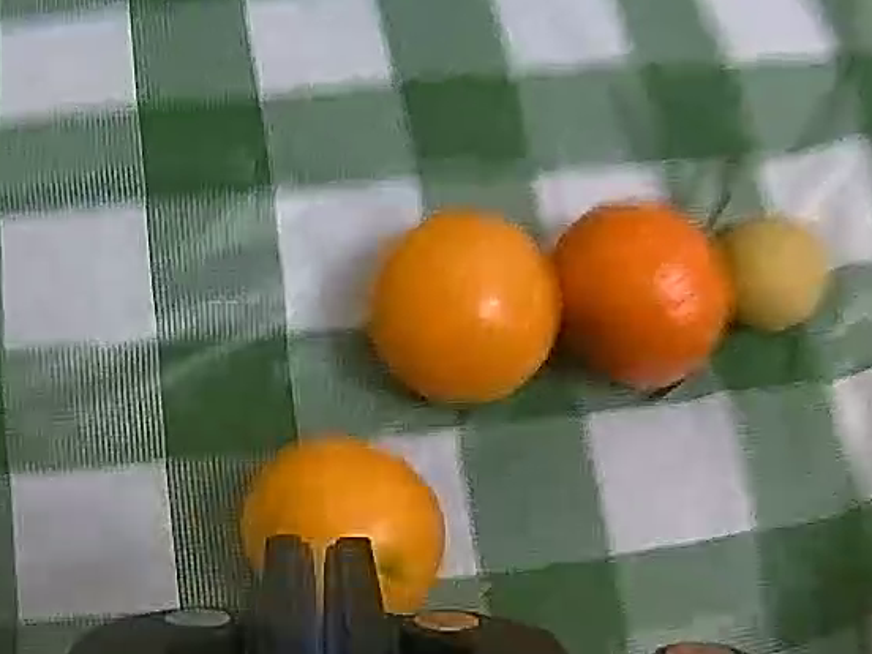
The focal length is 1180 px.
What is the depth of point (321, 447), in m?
0.210
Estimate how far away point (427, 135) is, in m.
0.266
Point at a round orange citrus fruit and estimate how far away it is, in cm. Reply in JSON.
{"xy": [330, 488], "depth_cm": 20.2}
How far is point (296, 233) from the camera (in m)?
0.256
